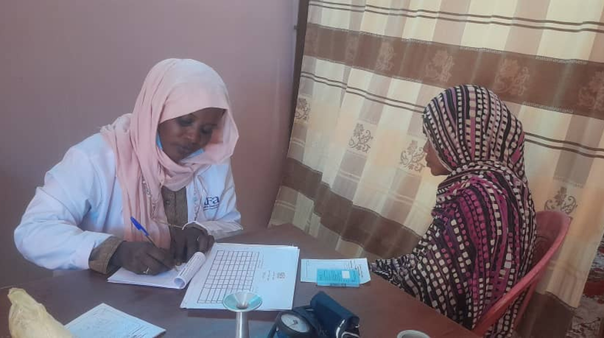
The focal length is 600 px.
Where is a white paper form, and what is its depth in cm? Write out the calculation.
Position in the image: (246, 276)
Endpoints: (189, 285), (296, 268)
Apparent span = sqrt((296 - 189)^2 + (285 - 268)^2) = 108 px
True span: about 26.5 cm
Depth = focal length * true span / apparent span = 600 * 26.5 / 108 = 147.2 cm
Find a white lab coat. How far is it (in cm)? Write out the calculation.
Position in the image: (99, 206)
Endpoints: (22, 219), (234, 188)
Apparent span = sqrt((234 - 22)^2 + (219 - 188)^2) = 214 px
True span: about 57.2 cm
Depth = focal length * true span / apparent span = 600 * 57.2 / 214 = 160.4 cm
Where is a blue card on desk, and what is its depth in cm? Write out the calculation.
Position in the image: (337, 277)
Endpoints: (316, 276), (359, 279)
Apparent span = sqrt((359 - 316)^2 + (279 - 276)^2) = 43 px
True span: about 10.6 cm
Depth = focal length * true span / apparent span = 600 * 10.6 / 43 = 147.9 cm
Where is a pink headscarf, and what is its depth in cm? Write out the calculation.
Position in the image: (144, 151)
Endpoints: (126, 239), (197, 62)
Apparent span = sqrt((197 - 126)^2 + (239 - 62)^2) = 191 px
True span: about 54.1 cm
Depth = focal length * true span / apparent span = 600 * 54.1 / 191 = 169.9 cm
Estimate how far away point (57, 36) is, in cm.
207.6
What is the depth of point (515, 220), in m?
1.488
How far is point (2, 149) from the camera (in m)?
2.054
